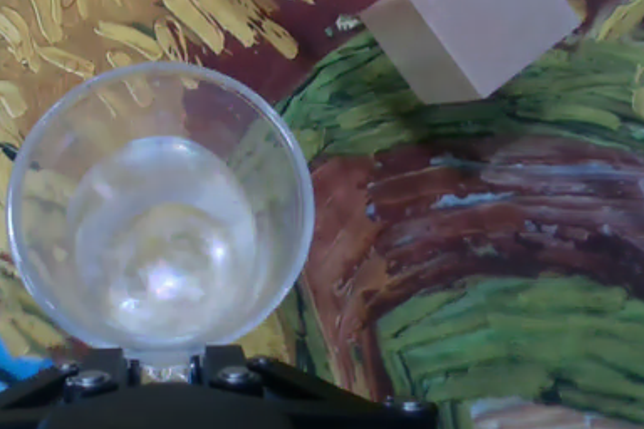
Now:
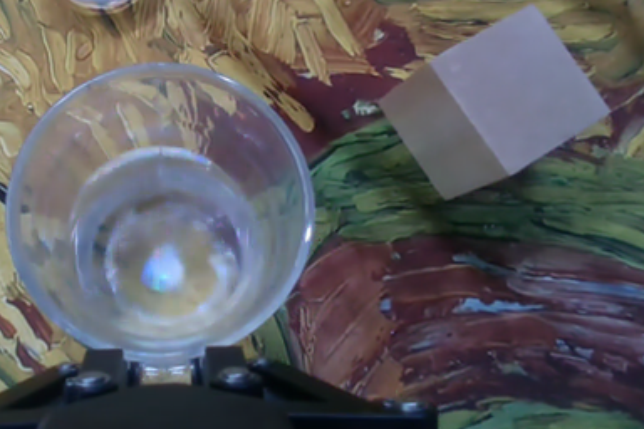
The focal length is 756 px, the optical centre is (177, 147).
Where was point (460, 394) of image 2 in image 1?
[439, 278]
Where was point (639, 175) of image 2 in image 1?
[609, 56]
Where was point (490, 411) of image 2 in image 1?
[466, 289]
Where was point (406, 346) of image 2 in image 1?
[390, 242]
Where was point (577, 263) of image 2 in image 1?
[547, 149]
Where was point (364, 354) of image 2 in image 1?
[354, 255]
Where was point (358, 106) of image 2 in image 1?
[340, 21]
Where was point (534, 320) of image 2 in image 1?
[504, 207]
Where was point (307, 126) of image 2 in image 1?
[291, 53]
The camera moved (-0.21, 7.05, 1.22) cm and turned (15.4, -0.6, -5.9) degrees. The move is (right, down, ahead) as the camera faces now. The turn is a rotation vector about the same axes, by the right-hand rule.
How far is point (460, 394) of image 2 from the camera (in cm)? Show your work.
Same point in image 1: (439, 278)
Lens distortion: small
Without the rotation = (439, 278) rotated by (-15.4, 0.6, 5.9) degrees = (446, 535)
Parallax in y = 535 - 394 = 141 px
Pixels from centre = 535 - 147 = 388 px
Depth = (focal length * move down - pixels from centre * move ahead) / parallax = (756 * 7.05 - 388 * 1.22) / 141 = (5329.8 - 473.36) / 141 = 4856.44 / 141 = 34.4 cm
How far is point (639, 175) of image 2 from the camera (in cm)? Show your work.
Same point in image 1: (609, 56)
Lens distortion: small
Without the rotation = (609, 56) rotated by (-15.4, 0.6, 5.9) degrees = (621, 307)
Parallax in y = 307 - 175 = 132 px
Pixels from centre = 307 - 147 = 160 px
Depth = (focal length * move down - pixels from centre * move ahead) / parallax = (756 * 7.05 - 160 * 1.22) / 132 = (5329.8 - 195.2) / 132 = 5134.6 / 132 = 38.9 cm
